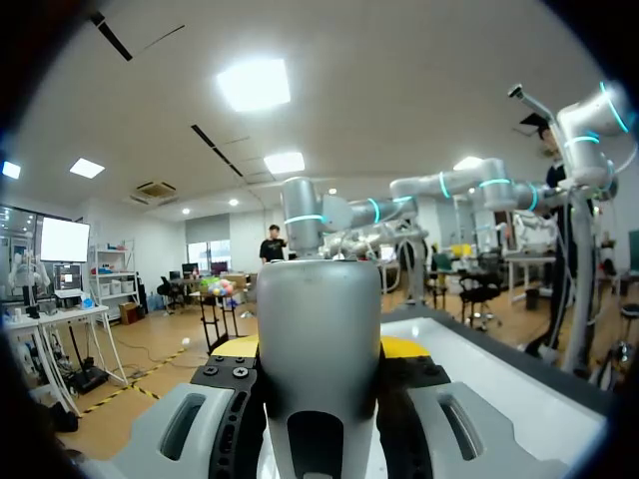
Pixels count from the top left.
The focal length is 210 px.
Tell me whether point column 330, row 184 is closer to the camera than point column 154, row 339.
No

Report the depth value at point column 436, row 217. A rough figure will do.
Roughly 468 centimetres

quick q: point column 294, row 407 under 10 centimetres from the cam?
Yes

